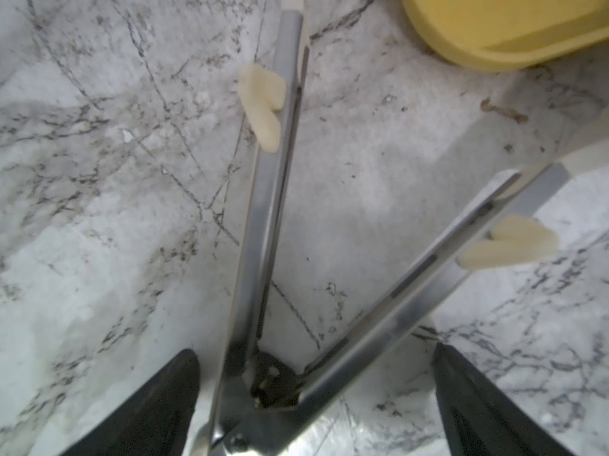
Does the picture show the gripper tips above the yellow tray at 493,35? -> No.
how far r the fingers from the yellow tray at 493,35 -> It measures 5.0 inches.
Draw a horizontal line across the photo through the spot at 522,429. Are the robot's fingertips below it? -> No.
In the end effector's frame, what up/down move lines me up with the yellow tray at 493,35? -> The gripper should go 4.0 inches up.
